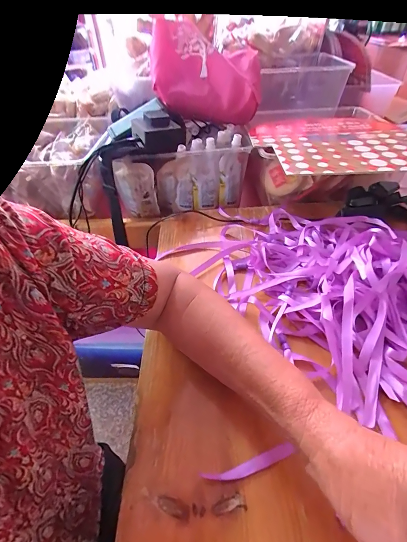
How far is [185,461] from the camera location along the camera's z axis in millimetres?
250

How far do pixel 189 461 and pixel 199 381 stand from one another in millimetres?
73

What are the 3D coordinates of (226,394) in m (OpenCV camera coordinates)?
(0.023, 0.123, 0.286)

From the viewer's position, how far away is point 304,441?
0.602 feet

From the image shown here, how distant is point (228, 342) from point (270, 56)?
103.8 centimetres

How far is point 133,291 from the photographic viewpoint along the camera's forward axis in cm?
26.0

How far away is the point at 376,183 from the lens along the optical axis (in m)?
0.51

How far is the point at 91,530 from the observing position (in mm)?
297

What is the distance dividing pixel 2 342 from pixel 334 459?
218 mm

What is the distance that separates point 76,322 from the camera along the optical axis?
9.43 inches

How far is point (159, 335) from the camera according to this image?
0.35m

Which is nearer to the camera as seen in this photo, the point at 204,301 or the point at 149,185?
the point at 204,301

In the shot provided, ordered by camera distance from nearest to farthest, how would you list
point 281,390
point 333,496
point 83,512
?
point 333,496
point 281,390
point 83,512

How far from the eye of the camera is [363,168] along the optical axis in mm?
454

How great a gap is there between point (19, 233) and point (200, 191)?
46.2 cm

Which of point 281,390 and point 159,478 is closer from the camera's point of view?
point 281,390

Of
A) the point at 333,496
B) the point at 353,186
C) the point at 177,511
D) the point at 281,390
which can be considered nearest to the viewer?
the point at 333,496

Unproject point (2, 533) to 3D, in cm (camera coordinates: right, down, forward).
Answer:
(-13.1, 17.1, 18.7)

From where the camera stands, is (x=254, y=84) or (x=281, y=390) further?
(x=254, y=84)

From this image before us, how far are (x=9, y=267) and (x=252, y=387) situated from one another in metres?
0.19

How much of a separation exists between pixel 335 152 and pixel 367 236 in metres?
0.19

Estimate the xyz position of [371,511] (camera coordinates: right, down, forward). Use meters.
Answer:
(0.084, 0.120, 0.143)

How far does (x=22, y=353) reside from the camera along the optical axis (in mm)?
209
